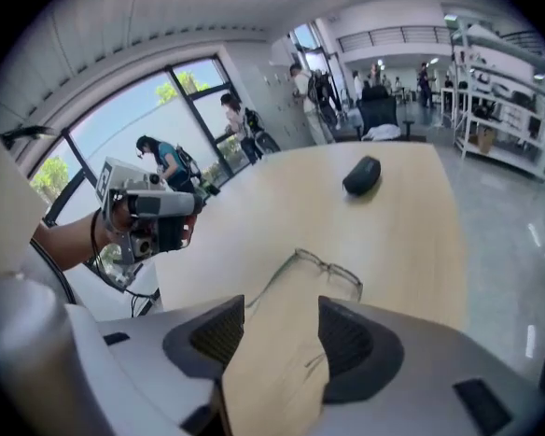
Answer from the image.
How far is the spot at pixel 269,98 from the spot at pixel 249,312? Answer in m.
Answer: Around 2.611 m.
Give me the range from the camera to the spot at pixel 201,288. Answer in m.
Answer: Around 0.355 m.
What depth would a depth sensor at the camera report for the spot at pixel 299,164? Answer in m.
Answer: Around 0.650 m.
